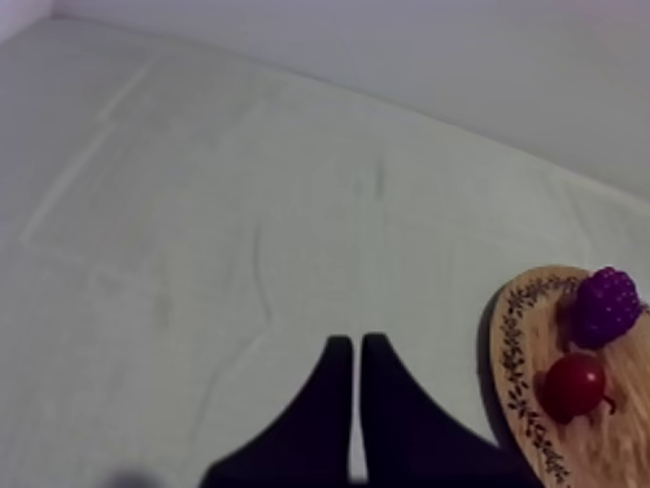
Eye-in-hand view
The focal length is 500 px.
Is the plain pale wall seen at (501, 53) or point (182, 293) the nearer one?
Point (182, 293).
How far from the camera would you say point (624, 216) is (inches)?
24.8 in.
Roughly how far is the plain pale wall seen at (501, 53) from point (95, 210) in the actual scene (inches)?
20.8 in.
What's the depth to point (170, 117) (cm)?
50.2 cm.
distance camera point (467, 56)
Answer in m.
0.616 m.
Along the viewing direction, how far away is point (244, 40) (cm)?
64.1 cm.
